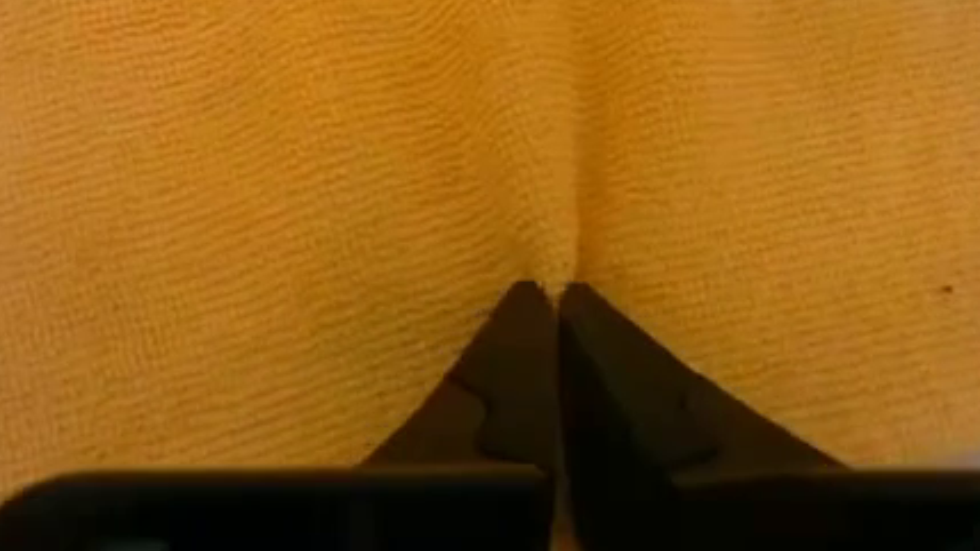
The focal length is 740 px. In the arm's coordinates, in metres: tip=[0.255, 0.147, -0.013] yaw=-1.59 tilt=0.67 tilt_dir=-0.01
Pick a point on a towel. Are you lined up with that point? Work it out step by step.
Towel: at (556, 259)
Spot straight below the gripper: (566, 311)
Error right in the image ≈ -0.001 m
Error up in the image ≈ 0.008 m
Image right, in the arm's axes = (cos(yaw), sin(yaw)) = (cos(-1.59), sin(-1.59)) = (-0.019, -1.000)
Image up, in the arm's axes = (-sin(yaw), cos(yaw)) = (1.000, -0.019)
Move = error right × image right + error up × image up = -0.001 × (-0.019, -1.000) + 0.008 × (1.000, -0.019) = (0.008, 0.001) m
Target = tip + move = (0.255, 0.147) + (0.008, 0.001) = (0.263, 0.148) m
Length of the move = √(0.008² + 0.001²) = 0.008 m
Lined up (within 0.02 m)? 0.008 < 0.02, so yes
